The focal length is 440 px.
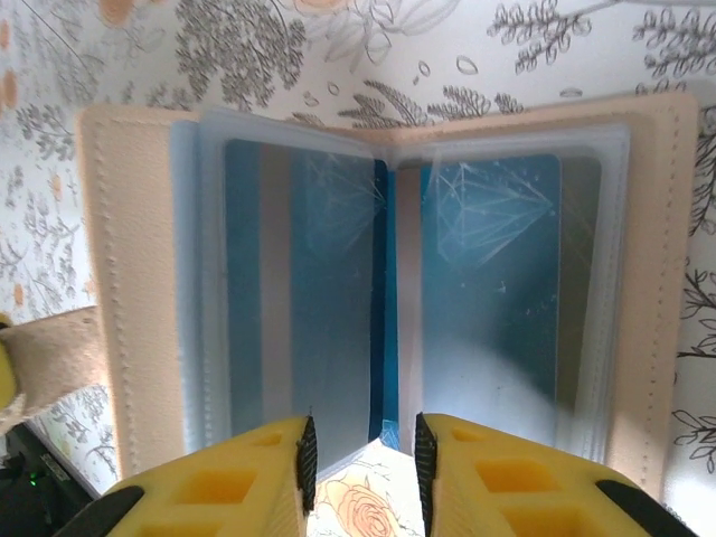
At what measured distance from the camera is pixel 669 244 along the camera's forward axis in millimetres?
96

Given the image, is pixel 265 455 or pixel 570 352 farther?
pixel 570 352

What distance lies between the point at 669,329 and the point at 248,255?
95 millimetres

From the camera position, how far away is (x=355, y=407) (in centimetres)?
13.0

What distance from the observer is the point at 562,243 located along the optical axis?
0.103 m

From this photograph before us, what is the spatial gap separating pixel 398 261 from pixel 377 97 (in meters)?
0.053

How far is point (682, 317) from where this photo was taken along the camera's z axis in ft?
0.315

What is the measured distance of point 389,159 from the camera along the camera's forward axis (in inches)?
5.30

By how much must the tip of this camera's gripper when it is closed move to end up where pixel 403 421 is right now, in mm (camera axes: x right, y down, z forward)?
(12, 12, 42)

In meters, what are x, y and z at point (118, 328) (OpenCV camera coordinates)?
(-0.052, 0.013, 0.092)

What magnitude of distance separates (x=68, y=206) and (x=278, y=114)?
20.4cm

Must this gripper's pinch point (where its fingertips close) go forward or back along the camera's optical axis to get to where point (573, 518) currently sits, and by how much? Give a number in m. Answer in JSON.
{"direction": "back", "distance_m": 0.036}

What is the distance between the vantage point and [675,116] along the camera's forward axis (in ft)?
0.306

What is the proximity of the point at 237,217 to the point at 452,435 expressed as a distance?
6.0 cm

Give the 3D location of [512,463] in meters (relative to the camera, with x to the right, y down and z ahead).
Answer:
(0.025, 0.032, 0.070)

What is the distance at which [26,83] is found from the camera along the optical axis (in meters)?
0.309

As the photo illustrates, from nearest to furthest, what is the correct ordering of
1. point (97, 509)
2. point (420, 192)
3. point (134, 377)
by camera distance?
1. point (97, 509)
2. point (134, 377)
3. point (420, 192)

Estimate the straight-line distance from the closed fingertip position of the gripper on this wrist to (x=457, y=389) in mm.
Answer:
37

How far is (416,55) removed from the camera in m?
0.128

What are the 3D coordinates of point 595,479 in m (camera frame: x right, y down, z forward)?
(0.034, 0.031, 0.062)

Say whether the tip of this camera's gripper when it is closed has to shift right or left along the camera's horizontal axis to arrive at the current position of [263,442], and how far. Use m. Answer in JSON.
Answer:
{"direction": "left", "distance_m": 0.019}

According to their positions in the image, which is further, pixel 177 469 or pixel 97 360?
pixel 97 360

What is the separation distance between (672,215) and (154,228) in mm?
112

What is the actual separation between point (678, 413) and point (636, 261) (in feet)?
0.115

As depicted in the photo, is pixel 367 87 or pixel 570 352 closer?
pixel 570 352

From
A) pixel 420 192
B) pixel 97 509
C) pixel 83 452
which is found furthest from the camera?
pixel 83 452

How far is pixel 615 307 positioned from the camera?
0.102m
